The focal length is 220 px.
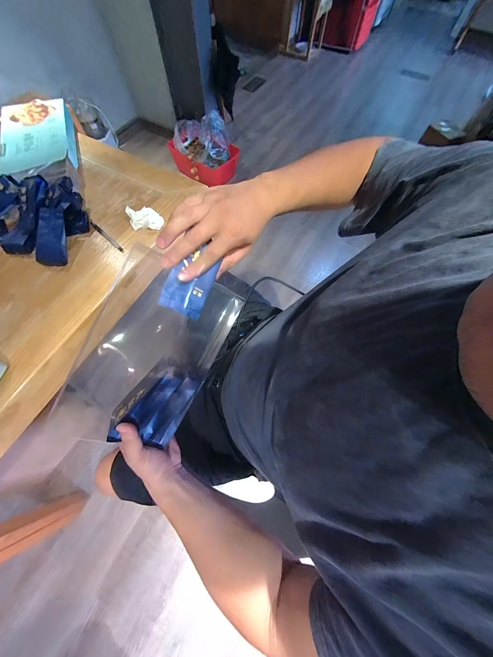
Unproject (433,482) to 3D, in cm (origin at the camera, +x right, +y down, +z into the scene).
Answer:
(11.4, 9.3, 13.6)

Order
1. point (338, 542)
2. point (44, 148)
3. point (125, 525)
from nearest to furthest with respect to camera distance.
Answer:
point (338, 542) → point (44, 148) → point (125, 525)

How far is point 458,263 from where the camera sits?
0.179m

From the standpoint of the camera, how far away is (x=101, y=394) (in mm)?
1114

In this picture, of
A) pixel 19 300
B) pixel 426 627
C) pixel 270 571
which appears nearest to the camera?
pixel 426 627

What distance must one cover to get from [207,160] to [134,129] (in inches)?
38.75

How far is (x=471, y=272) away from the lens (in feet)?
0.552

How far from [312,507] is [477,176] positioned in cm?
33.6

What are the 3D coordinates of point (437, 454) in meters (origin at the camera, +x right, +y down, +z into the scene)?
(0.117, 0.077, 0.138)

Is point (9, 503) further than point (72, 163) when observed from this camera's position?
Yes

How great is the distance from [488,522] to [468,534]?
0.50 inches

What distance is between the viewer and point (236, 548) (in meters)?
0.293

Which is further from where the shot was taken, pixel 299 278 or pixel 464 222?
pixel 299 278

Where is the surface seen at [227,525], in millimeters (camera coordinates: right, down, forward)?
(-26, 274, 311)

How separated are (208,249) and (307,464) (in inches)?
10.01

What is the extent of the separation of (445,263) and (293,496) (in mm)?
259

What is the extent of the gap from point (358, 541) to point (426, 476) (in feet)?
0.243

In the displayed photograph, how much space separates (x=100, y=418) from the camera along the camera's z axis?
1.070 metres

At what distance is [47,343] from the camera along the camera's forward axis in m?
0.469

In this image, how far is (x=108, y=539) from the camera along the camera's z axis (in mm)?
898

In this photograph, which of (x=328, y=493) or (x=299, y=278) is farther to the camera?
(x=299, y=278)

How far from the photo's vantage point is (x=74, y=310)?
502 millimetres

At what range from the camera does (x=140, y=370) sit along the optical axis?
1.297 m
